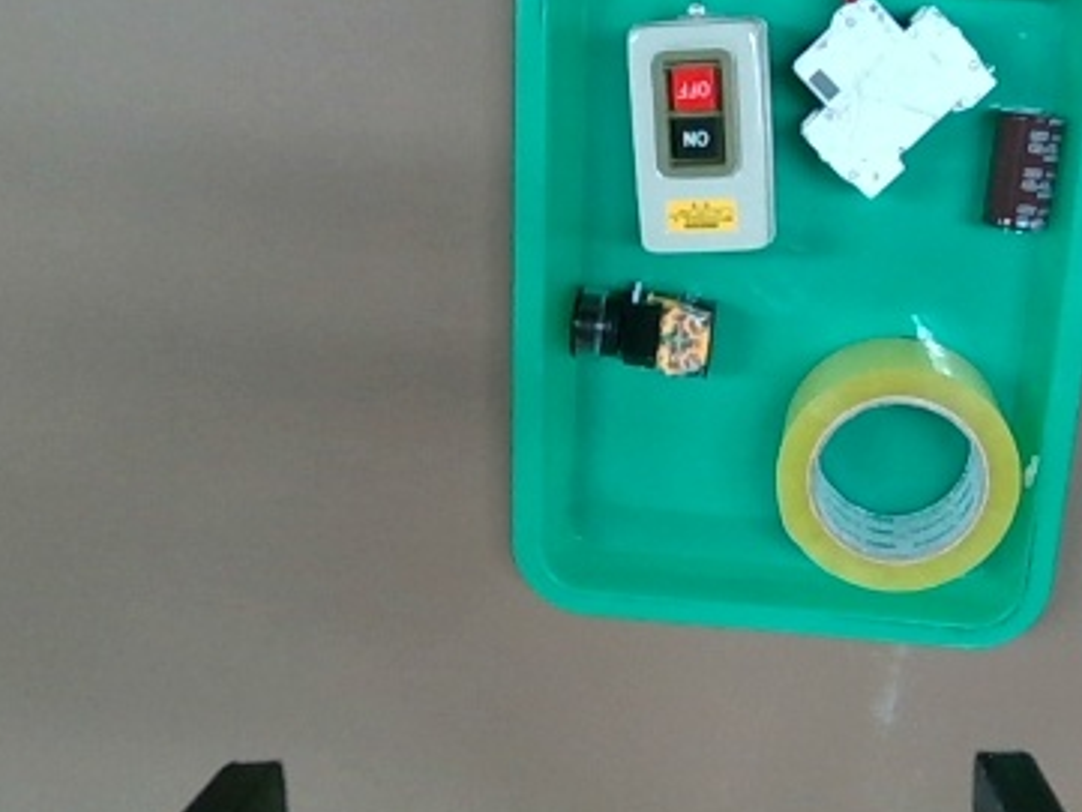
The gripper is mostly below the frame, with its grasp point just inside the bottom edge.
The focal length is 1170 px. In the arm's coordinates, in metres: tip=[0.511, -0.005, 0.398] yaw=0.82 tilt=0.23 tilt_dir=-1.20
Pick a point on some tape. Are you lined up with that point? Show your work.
Tape: at (918, 549)
Where the gripper would land: (768, 243)
Error right in the image ≈ 0.069 m
Error up in the image ≈ -0.147 m
Image right, in the arm's axes = (cos(yaw), sin(yaw)) = (cos(0.82), sin(0.82)) = (0.682, 0.731)
Image up, in the arm's axes = (-sin(yaw), cos(yaw)) = (-0.731, 0.682)
Move = error right × image right + error up × image up = 0.069 × (0.682, 0.731) + (-0.147) × (-0.731, 0.682) = (0.155, -0.050) m
New position = tip + move = (0.511, -0.005) + (0.155, -0.050) = (0.666, -0.055) m
Distance to move = √(0.155² + (-0.050)²) = 0.163 m
Lined up (within 0.02 m)? 0.163 ≥ 0.02, so no
